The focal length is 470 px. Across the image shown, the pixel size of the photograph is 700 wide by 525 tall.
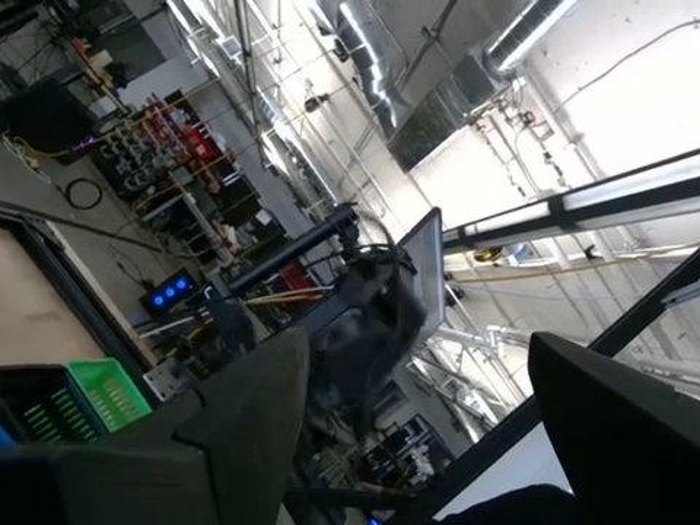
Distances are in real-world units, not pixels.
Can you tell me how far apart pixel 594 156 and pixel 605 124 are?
0.230 meters

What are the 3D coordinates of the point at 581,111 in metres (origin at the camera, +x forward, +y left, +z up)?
(2.680, -1.352, 0.883)

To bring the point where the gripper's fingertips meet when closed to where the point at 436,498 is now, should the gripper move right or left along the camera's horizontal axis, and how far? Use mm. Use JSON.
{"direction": "right", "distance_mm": 124}

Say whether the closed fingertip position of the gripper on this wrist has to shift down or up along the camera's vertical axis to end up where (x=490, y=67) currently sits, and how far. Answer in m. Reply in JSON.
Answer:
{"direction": "up", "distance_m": 1.136}

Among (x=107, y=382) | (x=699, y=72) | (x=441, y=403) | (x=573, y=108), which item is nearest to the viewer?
(x=107, y=382)

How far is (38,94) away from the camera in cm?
335.6

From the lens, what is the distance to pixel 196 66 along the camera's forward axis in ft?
15.826

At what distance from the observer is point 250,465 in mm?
71

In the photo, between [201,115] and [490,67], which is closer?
[490,67]

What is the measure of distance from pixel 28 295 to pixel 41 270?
10.1 cm

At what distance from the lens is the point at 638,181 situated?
6.210ft

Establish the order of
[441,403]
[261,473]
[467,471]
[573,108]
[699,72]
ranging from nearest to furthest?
[261,473] → [467,471] → [699,72] → [573,108] → [441,403]

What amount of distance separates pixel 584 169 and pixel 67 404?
9.919 feet

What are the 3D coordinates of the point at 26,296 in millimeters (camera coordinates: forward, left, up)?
(625, 414, -44)

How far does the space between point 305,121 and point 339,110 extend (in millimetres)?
387

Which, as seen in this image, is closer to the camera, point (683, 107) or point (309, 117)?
point (683, 107)

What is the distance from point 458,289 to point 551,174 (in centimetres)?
237.5

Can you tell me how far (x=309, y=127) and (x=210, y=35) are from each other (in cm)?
131.1

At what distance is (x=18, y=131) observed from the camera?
11.277ft

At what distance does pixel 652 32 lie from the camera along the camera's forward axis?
2.074 metres

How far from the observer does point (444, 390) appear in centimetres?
486.7

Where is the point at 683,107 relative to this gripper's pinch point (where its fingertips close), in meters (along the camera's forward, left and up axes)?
(1.999, -1.543, 0.747)

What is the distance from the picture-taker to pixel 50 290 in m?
0.699

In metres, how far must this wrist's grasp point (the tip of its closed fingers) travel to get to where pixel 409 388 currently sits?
4.879

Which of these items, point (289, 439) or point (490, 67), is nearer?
point (289, 439)

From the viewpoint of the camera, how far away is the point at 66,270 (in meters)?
0.748

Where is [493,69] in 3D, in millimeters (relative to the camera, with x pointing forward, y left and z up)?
(2659, -824, 1106)
